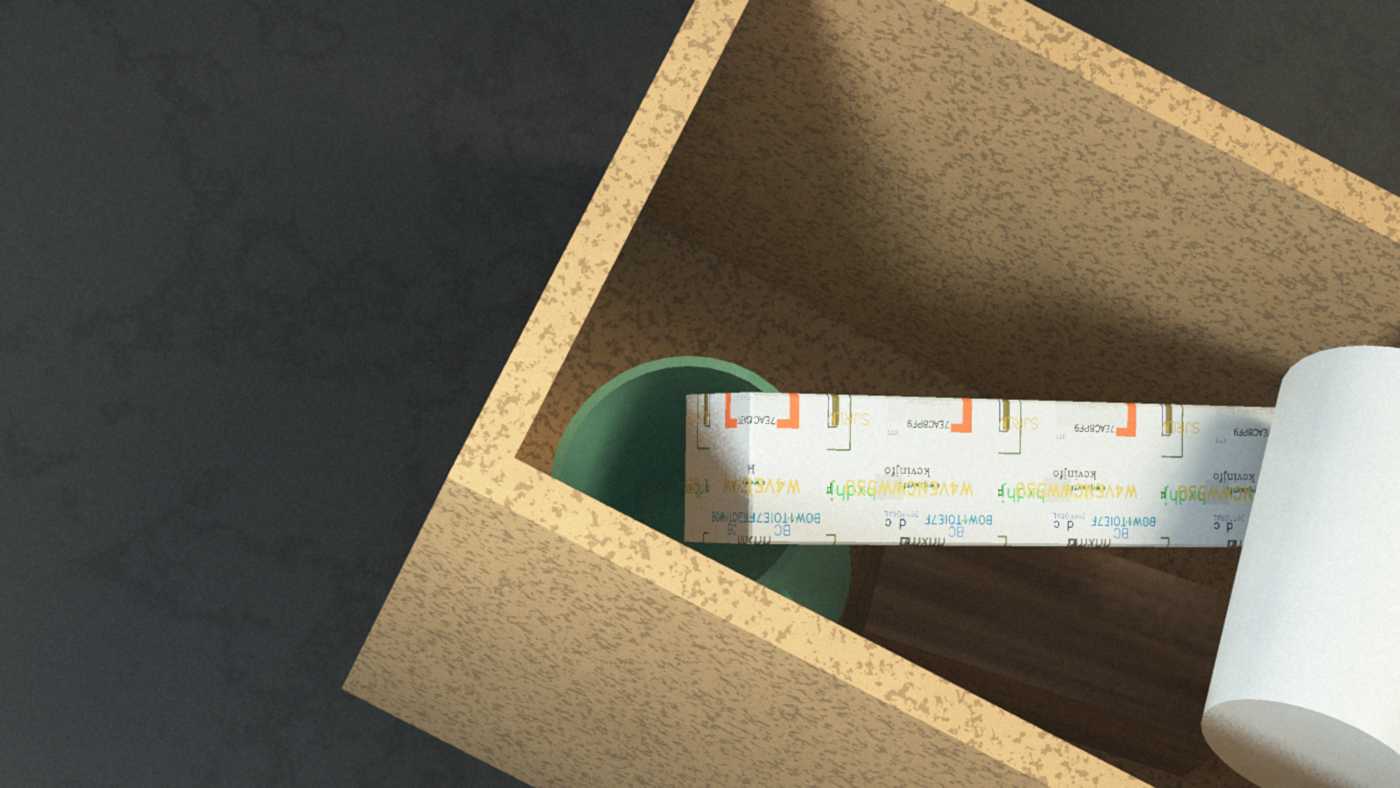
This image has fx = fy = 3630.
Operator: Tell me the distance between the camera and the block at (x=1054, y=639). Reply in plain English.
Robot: About 112.9 centimetres from the camera.
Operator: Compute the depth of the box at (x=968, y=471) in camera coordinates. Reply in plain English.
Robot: 100.2 centimetres or so.
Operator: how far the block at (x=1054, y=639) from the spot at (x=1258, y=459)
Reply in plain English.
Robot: ~11.2 centimetres
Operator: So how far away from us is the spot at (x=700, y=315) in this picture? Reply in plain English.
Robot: Roughly 118.3 centimetres from the viewpoint.
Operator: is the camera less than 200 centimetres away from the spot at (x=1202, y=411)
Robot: yes
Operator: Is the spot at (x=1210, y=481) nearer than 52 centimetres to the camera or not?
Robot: no
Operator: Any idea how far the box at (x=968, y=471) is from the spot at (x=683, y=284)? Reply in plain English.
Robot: About 20.8 centimetres.
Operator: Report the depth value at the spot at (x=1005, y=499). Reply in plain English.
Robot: That's 100.7 centimetres.
